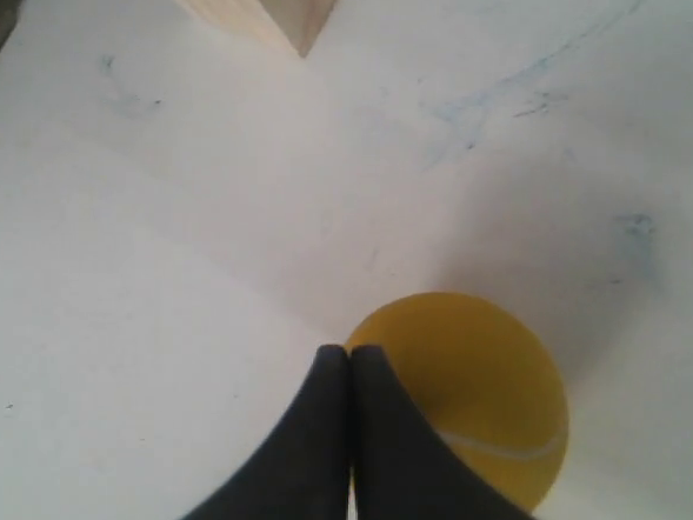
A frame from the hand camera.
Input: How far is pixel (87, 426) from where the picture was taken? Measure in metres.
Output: 0.215 m, roughly.
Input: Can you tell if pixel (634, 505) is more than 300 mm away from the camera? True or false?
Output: false
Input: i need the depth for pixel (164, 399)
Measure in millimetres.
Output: About 208 mm from the camera.
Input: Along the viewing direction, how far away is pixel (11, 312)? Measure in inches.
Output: Roughly 9.3 in.
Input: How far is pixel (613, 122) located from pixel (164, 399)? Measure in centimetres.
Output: They're about 17.7 cm apart.
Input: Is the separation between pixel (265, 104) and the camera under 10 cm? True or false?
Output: false
